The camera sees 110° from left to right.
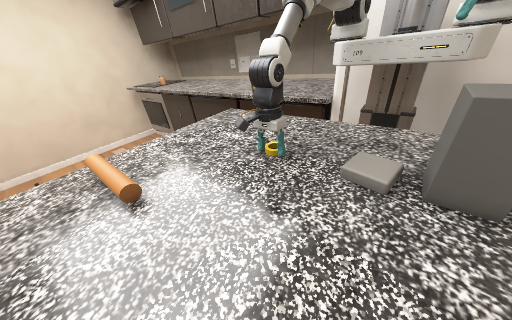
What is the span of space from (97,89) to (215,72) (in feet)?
6.120

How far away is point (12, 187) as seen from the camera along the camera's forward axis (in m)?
2.413

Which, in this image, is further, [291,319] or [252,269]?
[252,269]

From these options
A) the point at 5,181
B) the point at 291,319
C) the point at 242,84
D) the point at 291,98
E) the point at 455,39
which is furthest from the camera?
the point at 5,181

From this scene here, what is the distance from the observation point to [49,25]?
7.739 feet

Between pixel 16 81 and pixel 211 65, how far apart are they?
245.3 cm

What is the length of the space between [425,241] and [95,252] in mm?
511

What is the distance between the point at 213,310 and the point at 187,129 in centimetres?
68.5

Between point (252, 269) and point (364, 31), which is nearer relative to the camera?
point (252, 269)

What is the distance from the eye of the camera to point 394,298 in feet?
0.683

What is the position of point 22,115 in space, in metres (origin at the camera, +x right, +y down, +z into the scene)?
(-3.033, -0.578, 2.365)

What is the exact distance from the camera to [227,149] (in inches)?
22.68

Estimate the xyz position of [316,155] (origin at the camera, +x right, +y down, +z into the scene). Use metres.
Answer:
(0.163, -0.012, 0.491)

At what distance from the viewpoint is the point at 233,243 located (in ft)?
0.950

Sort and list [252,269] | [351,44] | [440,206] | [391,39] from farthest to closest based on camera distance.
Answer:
[351,44], [391,39], [440,206], [252,269]

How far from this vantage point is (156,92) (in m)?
2.730

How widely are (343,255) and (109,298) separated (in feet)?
1.048

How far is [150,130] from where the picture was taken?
360.8cm

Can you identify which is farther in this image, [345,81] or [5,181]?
[5,181]

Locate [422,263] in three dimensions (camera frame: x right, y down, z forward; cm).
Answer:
(21.6, 13.4, 23.6)

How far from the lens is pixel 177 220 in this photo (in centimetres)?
34.3

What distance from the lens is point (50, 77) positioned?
2.471 m

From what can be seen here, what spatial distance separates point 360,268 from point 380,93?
2.910 ft
